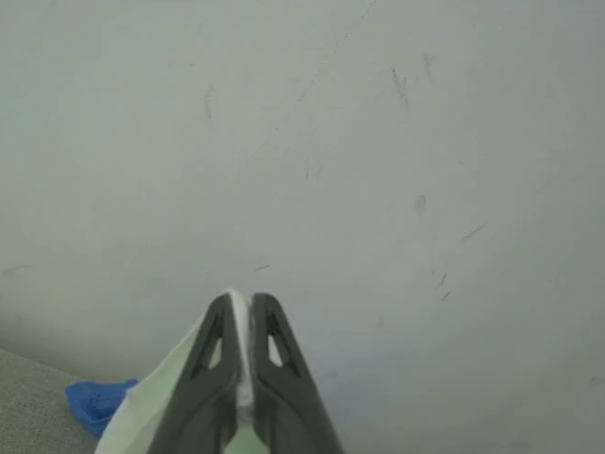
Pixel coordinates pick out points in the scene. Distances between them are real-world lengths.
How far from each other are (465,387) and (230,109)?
1.303 ft

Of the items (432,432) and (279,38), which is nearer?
(279,38)

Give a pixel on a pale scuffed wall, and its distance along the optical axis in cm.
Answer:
(265,106), 35.0 cm

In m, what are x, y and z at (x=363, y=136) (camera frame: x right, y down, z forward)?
(0.048, -0.072, 0.371)

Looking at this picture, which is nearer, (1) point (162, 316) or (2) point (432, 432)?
(1) point (162, 316)

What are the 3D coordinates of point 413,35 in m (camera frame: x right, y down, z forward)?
(0.079, -0.138, 0.341)

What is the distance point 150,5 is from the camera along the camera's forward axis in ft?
1.013

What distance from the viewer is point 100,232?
15.33 inches

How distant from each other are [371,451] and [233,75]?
0.471 meters

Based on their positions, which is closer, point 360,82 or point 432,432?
point 360,82

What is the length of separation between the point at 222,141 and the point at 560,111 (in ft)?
0.888

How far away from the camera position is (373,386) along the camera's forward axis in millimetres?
507

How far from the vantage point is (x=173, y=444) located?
6.3cm

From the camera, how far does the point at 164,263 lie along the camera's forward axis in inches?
16.12

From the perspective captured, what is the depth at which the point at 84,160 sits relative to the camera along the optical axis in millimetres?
356

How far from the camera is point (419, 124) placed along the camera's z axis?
0.371 metres

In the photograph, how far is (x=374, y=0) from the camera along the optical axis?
1.071ft

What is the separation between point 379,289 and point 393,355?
0.297 ft
